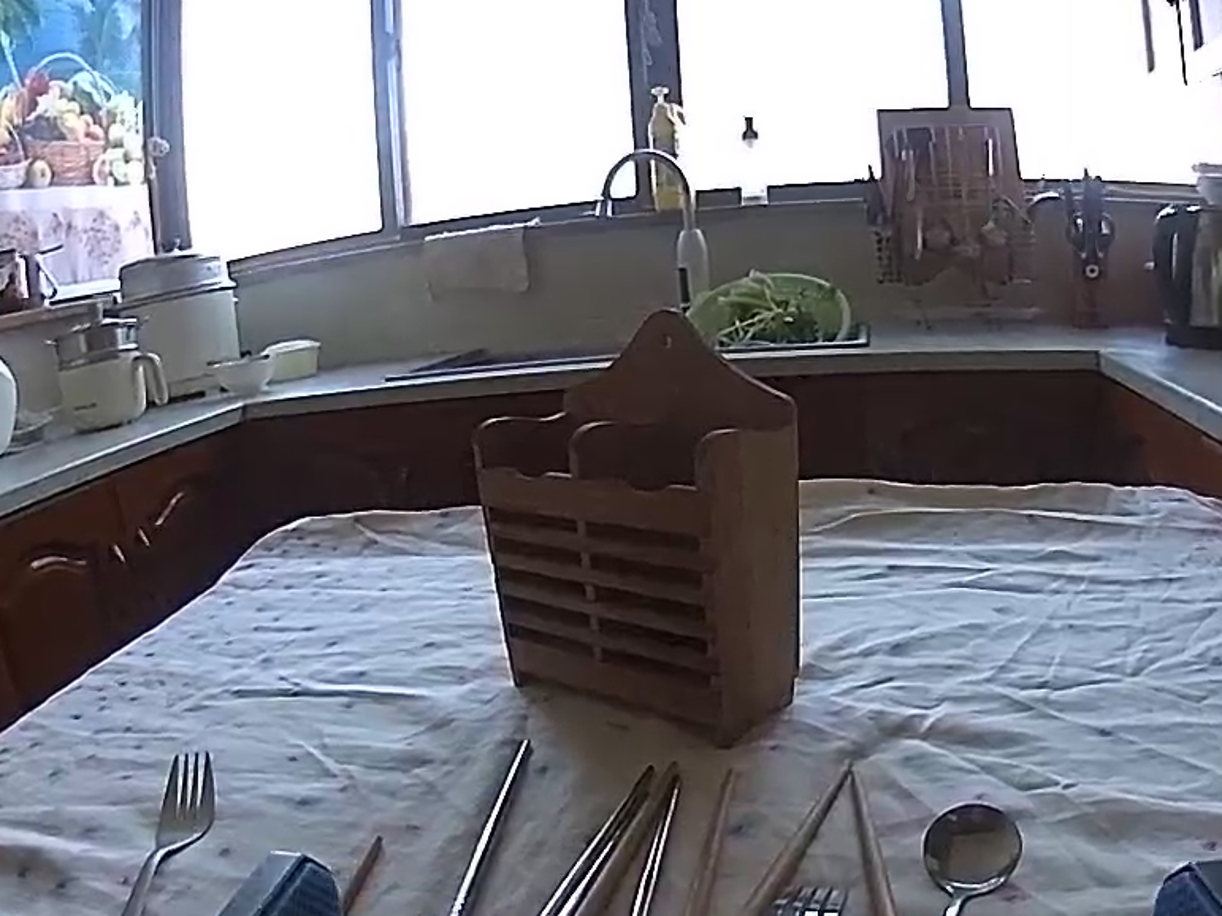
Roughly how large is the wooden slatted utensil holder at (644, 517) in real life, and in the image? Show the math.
Actual span ~ 18.5 cm
Opposite edges: (637, 332), (637, 707)
Span in pixels = 707 - 332 = 375 px
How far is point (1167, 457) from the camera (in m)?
1.052
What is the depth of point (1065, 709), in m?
0.435
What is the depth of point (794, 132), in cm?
196.8
